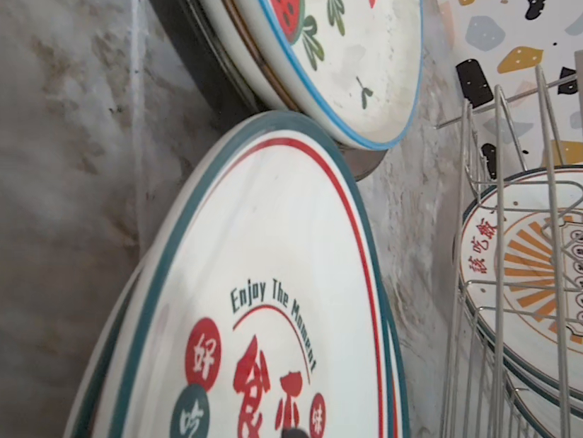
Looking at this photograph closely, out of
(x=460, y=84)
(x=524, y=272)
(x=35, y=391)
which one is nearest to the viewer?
(x=35, y=391)

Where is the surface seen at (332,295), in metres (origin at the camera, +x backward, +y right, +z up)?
(-0.198, 0.014, -0.028)

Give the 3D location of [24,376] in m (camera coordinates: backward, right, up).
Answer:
(-0.109, -0.066, -0.037)

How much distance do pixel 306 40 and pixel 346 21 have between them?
0.160 ft

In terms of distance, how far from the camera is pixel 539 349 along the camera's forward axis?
0.363 meters

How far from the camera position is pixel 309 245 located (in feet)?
0.587

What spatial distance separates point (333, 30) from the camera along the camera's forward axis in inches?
8.42

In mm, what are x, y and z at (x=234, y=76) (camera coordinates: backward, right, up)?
(-154, -20, 44)

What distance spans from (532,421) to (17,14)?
1.502 ft

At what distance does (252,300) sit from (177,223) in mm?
61

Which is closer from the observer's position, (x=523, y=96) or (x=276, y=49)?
(x=276, y=49)

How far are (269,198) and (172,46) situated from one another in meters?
0.066

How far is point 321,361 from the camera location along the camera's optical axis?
19.6cm

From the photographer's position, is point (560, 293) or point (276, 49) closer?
point (276, 49)

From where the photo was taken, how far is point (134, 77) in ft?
0.486

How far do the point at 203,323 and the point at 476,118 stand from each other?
57.3cm

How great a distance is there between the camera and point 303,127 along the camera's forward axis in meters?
0.153

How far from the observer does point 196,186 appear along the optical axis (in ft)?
0.327

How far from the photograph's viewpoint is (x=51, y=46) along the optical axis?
4.79 inches

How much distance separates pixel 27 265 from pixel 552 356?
34.7 centimetres

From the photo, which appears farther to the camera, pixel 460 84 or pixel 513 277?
pixel 460 84

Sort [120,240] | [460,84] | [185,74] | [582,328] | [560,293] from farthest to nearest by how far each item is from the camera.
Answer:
1. [460,84]
2. [582,328]
3. [560,293]
4. [185,74]
5. [120,240]

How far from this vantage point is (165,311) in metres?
0.083
